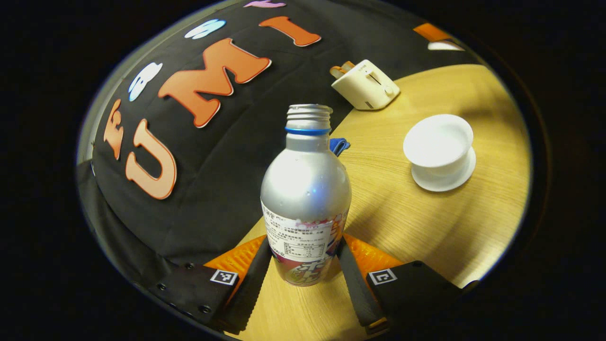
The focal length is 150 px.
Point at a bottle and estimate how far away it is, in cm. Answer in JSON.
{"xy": [306, 187], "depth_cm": 7.8}
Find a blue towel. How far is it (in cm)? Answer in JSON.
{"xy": [339, 145], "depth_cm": 36.9}
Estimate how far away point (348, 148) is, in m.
0.346
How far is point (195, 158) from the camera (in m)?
0.391
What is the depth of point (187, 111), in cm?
33.6
